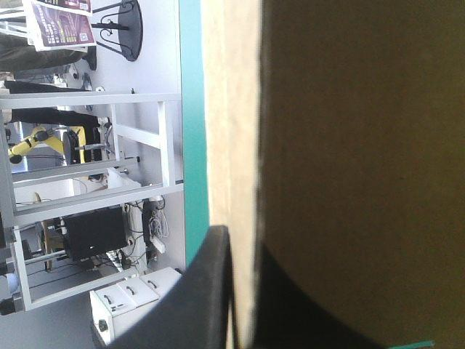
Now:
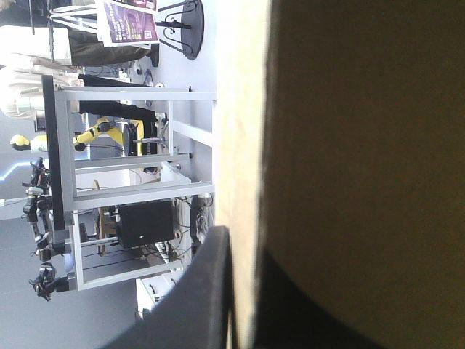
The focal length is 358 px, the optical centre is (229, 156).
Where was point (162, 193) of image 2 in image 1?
[111, 200]
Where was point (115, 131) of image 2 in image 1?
[54, 139]
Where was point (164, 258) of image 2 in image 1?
[117, 267]
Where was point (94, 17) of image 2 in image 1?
[23, 20]
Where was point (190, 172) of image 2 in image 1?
[139, 176]
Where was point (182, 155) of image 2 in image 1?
[129, 159]
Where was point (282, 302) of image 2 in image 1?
on the gripper
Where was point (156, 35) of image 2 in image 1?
[92, 38]
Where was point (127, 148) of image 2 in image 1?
[69, 157]
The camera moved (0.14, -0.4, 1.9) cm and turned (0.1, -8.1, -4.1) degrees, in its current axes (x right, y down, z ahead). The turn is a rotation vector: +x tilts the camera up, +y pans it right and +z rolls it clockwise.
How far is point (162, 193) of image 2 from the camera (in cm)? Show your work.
In image 1: (111, 200)
Lens distortion: small
Corrected for the turn = (111, 200) rotated by (-0.1, 8.1, 4.1) degrees = (162, 193)
Shift in x = 162 - 162 = 0 px, too small to triangulate
Depth by eye ≈ 201.0 cm
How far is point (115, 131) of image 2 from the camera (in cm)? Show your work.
In image 1: (54, 139)
Lens distortion: small
Corrected for the turn = (54, 139) rotated by (-0.1, 8.1, 4.1) degrees = (115, 131)
Shift in x = 115 - 115 = 0 px, too small to triangulate
Depth by eye ≈ 351.8 cm
